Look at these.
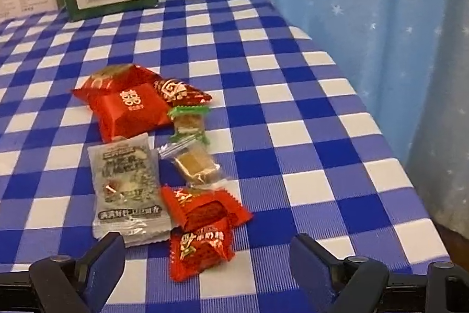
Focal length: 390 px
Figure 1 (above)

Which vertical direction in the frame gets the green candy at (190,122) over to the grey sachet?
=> Down.
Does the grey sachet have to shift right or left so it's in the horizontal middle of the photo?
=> Right.
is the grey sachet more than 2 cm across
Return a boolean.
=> True
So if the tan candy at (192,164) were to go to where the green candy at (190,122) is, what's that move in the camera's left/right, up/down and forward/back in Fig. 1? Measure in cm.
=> 0.3 cm left; 2.8 cm up; 3.4 cm forward.
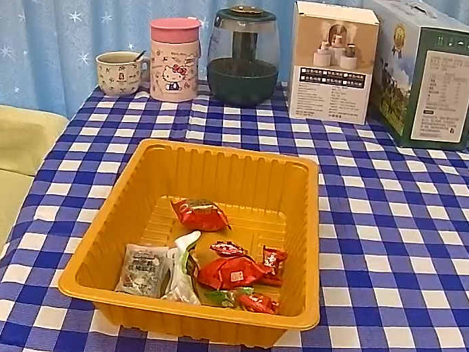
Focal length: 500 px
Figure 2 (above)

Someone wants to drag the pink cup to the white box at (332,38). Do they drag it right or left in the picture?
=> Right.
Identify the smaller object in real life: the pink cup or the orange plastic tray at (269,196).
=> The pink cup.
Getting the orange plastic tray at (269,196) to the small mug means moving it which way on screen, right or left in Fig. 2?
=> Left.
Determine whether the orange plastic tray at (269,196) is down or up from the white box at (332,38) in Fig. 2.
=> Down.
